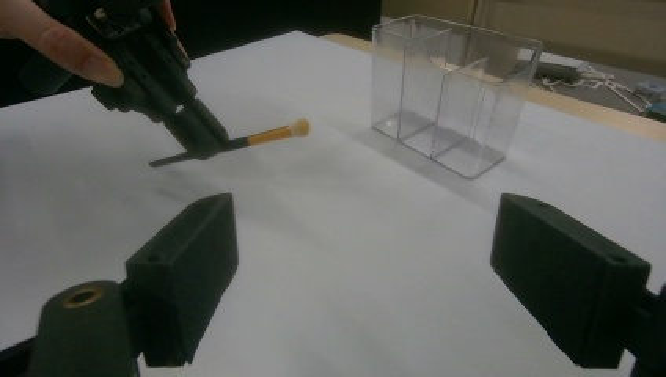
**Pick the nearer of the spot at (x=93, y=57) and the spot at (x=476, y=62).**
the spot at (x=93, y=57)

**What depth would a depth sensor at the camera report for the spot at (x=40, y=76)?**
~9.6 in

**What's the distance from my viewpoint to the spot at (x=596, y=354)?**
~2.7 in

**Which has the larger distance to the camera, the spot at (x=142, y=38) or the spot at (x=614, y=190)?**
the spot at (x=614, y=190)

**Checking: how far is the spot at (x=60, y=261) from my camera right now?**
~9.5 in

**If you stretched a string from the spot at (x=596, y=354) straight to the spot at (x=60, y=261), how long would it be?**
~11.9 in

